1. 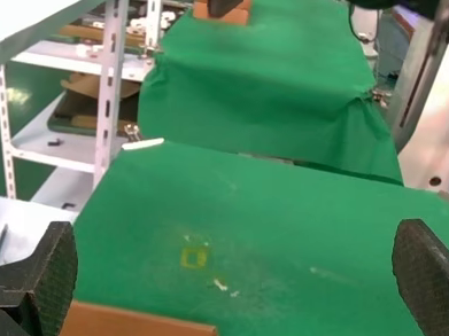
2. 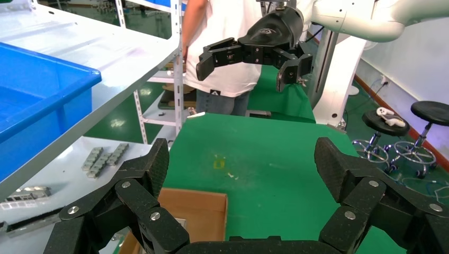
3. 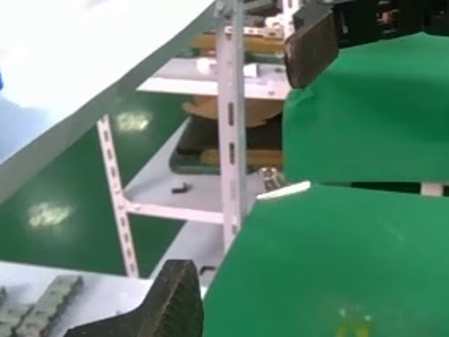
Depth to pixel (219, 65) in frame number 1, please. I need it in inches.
Somewhere near 52.6 inches.
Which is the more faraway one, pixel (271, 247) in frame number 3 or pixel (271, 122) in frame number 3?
Pixel (271, 122) in frame number 3 is more distant.
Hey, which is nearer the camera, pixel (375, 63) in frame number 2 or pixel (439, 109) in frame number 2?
Closer: pixel (439, 109) in frame number 2
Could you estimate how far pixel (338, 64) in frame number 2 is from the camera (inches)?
Pixel (338, 64) in frame number 2 sits about 67.9 inches away.
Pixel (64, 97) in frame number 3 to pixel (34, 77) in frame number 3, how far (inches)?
Approximately 1.9 inches.
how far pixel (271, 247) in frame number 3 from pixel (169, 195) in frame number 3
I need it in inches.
Looks like 39.3 inches.
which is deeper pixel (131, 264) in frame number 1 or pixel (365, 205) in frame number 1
I'd go with pixel (365, 205) in frame number 1.
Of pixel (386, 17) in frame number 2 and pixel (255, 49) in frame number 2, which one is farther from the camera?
Pixel (386, 17) in frame number 2 is farther.
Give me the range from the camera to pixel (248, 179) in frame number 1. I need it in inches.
That's 31.9 inches.
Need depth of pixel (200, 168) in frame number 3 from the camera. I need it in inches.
About 74.6 inches from the camera.
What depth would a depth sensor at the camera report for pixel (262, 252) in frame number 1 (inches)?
About 25.9 inches.
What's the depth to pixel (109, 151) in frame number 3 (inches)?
Pixel (109, 151) in frame number 3 sits about 68.8 inches away.
